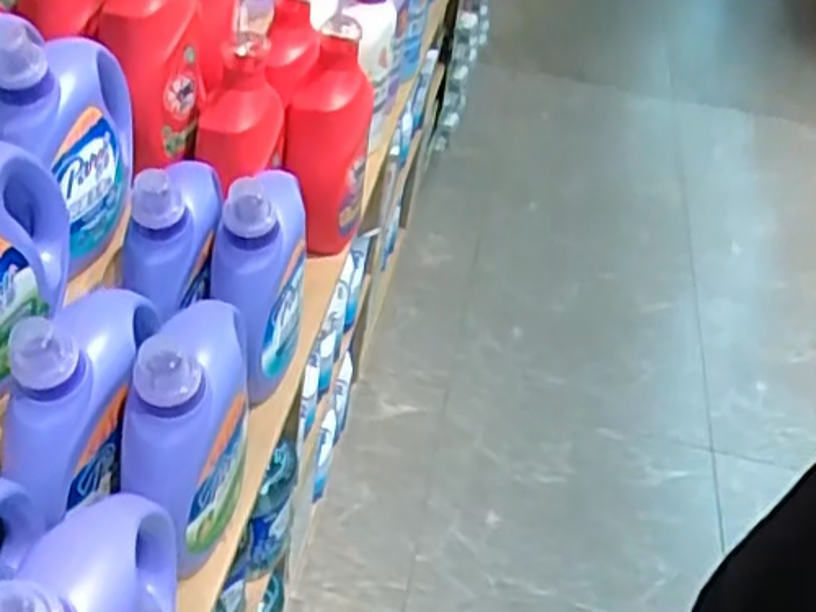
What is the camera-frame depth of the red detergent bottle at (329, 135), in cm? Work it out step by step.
Edges: (340, 15), (314, 255)
Physical size across the view ≈ 34.1 cm
Size in the image = √((340 − 314)² + (255 − 15)²) = 241 px
Focal length ≈ 930 px
Distance = focal length × physical size ÷ size in the image = 930 × 34.1 ÷ 241 = 131.6 cm
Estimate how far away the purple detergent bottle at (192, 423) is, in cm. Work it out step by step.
Edges: (203, 300), (184, 579)
Physical size across the view ≈ 26.4 cm
Size in the image = √((203 − 184)² + (579 − 300)²) = 280 px
Distance = focal length × physical size ÷ size in the image = 930 × 26.4 ÷ 280 = 87.7 cm
